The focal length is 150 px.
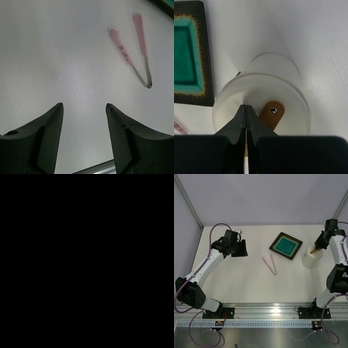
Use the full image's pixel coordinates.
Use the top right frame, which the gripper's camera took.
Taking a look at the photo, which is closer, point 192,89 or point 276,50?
point 276,50

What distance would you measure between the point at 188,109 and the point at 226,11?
0.803 feet

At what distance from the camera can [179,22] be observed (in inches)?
10.95

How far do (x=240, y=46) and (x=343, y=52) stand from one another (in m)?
0.18

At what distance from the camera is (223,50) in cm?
29.8

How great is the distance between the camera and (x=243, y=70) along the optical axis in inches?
12.11

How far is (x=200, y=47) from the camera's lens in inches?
11.33

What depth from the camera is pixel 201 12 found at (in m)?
0.26

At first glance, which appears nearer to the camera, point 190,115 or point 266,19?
point 266,19

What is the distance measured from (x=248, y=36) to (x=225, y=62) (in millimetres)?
69

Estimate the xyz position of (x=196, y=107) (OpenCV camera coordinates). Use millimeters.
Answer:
(-157, 51, 360)

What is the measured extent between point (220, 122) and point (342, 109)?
24.7cm

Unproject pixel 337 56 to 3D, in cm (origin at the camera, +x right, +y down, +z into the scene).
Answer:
(13.0, -5.2, 27.2)

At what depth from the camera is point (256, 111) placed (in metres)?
0.15

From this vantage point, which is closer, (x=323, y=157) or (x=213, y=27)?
(x=323, y=157)

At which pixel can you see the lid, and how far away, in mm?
(289, 104), 144 mm

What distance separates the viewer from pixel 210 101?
12.75 inches

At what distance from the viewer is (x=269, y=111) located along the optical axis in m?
0.14

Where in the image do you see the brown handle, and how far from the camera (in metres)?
[272, 113], 0.142 metres
